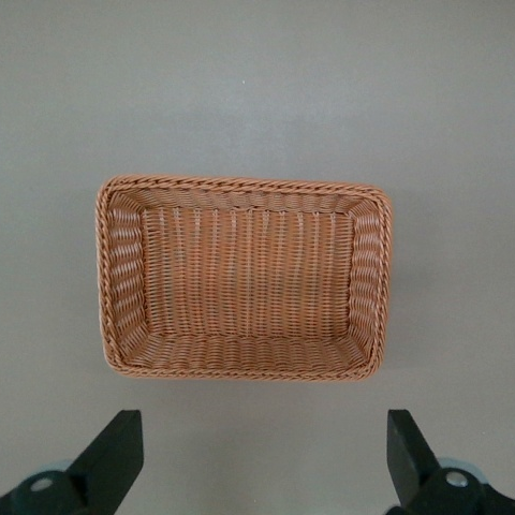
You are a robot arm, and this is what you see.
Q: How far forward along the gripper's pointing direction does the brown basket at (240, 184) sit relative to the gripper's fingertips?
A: Around 32.3 centimeters to go.
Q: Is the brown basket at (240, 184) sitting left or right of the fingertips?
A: Left, judging by the image.
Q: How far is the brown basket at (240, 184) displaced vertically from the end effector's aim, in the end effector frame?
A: Roughly 12.4 centimeters up.
